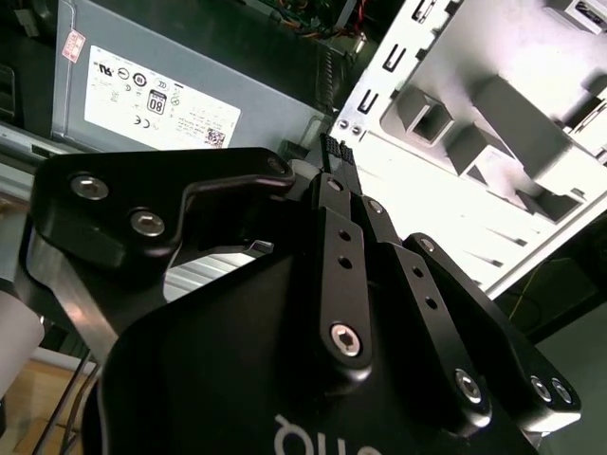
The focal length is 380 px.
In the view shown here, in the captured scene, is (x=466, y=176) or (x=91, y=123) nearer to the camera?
(x=91, y=123)

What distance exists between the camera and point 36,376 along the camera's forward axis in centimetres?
94.3

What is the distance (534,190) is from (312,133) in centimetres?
30.9

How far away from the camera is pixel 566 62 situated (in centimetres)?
31.6

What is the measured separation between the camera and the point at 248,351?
0.07 m

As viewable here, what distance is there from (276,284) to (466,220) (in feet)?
1.31

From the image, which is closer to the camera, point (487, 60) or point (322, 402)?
point (322, 402)

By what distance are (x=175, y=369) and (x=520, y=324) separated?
81.27 inches

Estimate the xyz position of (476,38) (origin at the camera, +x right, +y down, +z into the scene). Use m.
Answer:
(0.145, -0.156, 0.308)

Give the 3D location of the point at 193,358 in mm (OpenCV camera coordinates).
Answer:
(-18, 22, 61)

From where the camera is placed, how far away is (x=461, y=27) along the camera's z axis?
0.30 metres

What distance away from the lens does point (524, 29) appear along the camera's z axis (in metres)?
0.30

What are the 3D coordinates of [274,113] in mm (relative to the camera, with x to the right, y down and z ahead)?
(-14, -60, 198)

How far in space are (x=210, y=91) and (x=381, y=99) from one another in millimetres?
87

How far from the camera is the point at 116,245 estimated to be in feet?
0.23

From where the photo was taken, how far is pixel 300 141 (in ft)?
0.68

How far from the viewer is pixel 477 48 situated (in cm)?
31.3

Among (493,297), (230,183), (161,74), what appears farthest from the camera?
(493,297)

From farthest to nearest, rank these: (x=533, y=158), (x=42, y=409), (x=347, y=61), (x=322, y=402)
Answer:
(x=42, y=409), (x=347, y=61), (x=533, y=158), (x=322, y=402)

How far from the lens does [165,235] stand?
2.97 inches

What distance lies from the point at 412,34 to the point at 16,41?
31.8 centimetres

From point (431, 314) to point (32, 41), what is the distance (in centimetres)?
37.8

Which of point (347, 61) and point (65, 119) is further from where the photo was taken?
point (347, 61)
